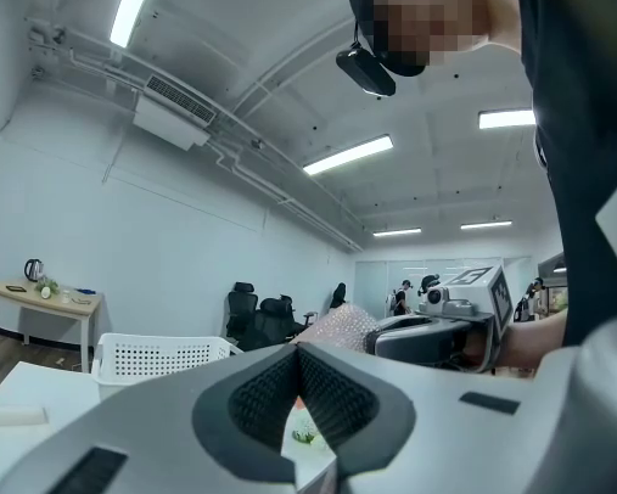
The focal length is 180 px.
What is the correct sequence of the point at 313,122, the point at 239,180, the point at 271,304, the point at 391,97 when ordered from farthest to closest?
the point at 239,180 → the point at 313,122 → the point at 391,97 → the point at 271,304

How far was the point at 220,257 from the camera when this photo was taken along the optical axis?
2.82 meters

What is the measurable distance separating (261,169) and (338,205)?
2.56 meters

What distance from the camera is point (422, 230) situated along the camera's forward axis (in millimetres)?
5442

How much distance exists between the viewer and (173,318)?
84.06 inches

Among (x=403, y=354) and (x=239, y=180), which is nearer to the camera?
(x=403, y=354)

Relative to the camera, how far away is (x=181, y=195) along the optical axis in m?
2.35

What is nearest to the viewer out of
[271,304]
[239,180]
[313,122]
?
[271,304]

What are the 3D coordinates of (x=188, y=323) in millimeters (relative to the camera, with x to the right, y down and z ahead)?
(-1789, 1138, 2302)

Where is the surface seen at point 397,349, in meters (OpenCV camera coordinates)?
(0.074, 0.084, 0.133)

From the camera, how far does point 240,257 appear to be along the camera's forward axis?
3125 millimetres

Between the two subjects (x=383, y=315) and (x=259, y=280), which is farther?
(x=383, y=315)

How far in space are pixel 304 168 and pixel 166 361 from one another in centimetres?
264.0

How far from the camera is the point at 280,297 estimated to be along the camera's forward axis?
3791mm

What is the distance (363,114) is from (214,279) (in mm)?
3489

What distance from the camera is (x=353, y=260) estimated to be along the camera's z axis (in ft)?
21.06

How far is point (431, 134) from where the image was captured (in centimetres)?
254.4

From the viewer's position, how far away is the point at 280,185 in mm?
3591

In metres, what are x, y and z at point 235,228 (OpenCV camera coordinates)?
(-1.284, -0.339, 3.087)

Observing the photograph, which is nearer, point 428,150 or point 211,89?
point 211,89

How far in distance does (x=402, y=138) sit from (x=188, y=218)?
3.75 meters

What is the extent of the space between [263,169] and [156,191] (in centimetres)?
188.2

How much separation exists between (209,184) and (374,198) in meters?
4.11
